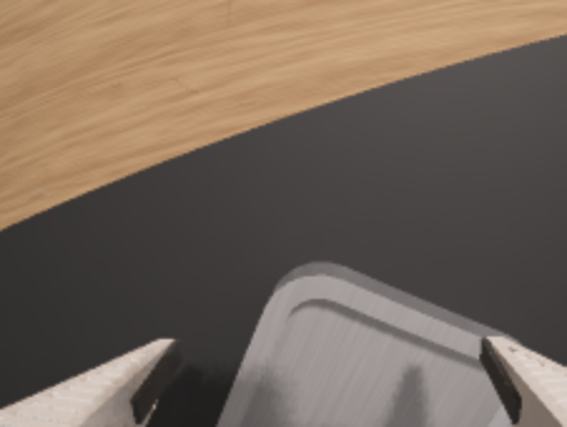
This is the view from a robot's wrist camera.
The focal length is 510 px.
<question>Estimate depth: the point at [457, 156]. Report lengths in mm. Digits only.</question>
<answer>157</answer>
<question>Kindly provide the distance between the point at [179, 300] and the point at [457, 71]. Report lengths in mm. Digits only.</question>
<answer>123</answer>
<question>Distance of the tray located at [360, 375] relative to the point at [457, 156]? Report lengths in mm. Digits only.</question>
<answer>82</answer>
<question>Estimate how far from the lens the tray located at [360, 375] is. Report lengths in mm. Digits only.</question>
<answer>172</answer>
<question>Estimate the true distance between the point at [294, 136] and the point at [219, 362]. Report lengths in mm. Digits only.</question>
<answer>86</answer>
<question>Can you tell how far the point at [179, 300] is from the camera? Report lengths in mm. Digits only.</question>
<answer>180</answer>
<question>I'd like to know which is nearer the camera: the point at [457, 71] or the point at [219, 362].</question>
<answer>point at [457, 71]</answer>
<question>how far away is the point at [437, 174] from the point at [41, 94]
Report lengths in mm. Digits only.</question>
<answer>146</answer>
